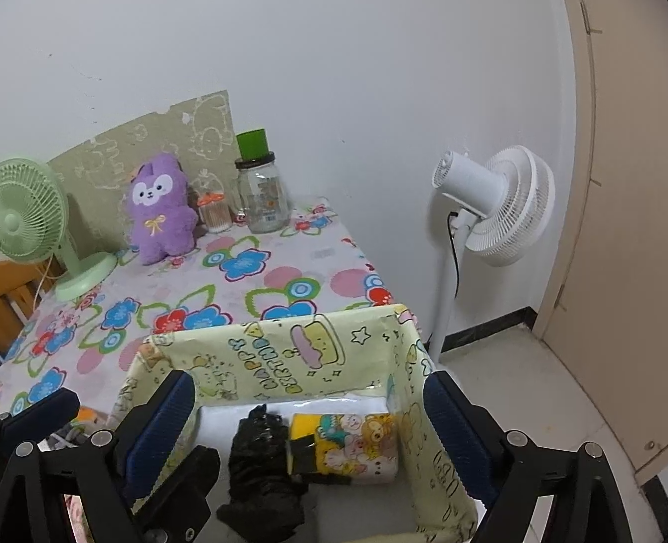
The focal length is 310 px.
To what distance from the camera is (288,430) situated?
0.200m

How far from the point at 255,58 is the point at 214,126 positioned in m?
0.172

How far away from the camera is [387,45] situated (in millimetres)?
547

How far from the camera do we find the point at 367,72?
57.5 cm

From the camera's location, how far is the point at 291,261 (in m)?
0.463

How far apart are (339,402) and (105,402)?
26.8cm

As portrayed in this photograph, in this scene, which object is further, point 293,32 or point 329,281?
point 293,32

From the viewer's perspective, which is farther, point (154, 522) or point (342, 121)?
point (342, 121)

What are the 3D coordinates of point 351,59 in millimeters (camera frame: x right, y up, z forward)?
(48, 462, 552)

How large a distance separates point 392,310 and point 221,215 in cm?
48.9

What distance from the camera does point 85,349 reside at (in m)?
0.332

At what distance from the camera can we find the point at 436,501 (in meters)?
0.127

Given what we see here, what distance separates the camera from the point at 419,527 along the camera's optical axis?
137 millimetres

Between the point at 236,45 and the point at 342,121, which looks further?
the point at 342,121

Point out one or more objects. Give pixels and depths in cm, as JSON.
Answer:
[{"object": "yellow cartoon tissue pack", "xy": [350, 447], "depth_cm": 18.2}]

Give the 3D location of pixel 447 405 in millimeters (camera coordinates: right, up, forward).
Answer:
(36, -41, 85)

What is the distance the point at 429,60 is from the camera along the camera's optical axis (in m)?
0.581

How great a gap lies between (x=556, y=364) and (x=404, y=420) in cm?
127.6
